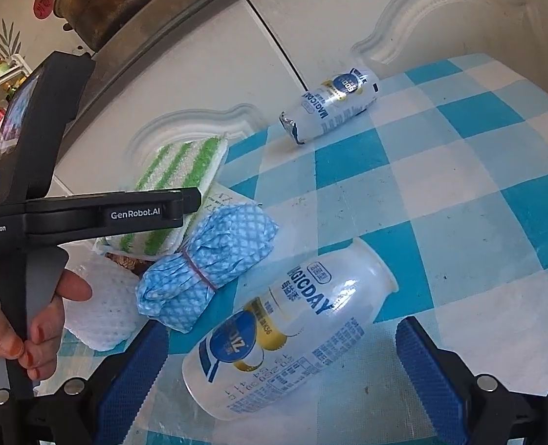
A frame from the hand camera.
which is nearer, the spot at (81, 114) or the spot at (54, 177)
spot at (81, 114)
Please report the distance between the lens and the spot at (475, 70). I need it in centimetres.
21.8
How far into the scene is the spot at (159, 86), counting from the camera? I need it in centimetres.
32.7
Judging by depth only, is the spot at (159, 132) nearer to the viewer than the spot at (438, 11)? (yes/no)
No
